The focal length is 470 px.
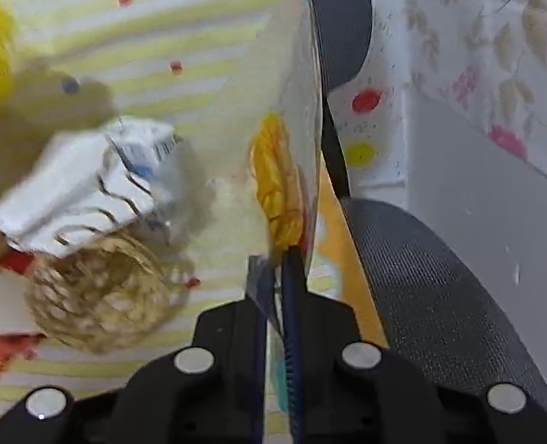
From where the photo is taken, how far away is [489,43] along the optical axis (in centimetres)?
48.6

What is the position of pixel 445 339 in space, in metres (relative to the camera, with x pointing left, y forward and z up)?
(-0.103, 0.265, -0.073)

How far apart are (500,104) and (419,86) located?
0.195m

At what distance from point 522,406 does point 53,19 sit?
42.8 cm

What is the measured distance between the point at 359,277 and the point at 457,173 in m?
0.413

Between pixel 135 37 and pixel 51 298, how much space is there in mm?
231

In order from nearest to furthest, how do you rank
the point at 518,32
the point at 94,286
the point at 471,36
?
the point at 94,286 → the point at 518,32 → the point at 471,36

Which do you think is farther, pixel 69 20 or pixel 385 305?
pixel 69 20

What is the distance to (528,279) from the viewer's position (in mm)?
555

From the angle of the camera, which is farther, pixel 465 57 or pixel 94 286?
pixel 465 57

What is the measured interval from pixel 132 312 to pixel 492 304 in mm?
239

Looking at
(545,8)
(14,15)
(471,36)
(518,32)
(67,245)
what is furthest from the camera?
(471,36)

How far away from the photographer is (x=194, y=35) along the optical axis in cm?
37.2

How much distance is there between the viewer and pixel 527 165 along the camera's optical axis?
0.496 metres

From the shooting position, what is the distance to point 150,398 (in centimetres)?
7.2

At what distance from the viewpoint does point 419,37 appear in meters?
0.632

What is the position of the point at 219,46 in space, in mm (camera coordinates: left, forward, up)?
(47, 378, 149)

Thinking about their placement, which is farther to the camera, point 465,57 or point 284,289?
point 465,57

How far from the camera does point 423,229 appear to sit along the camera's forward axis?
36.0 cm

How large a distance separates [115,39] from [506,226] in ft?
1.731

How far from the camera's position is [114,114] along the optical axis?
40.2 centimetres

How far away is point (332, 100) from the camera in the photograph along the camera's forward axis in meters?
0.708

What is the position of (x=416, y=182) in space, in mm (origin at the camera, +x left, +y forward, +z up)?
(-254, 804, 67)
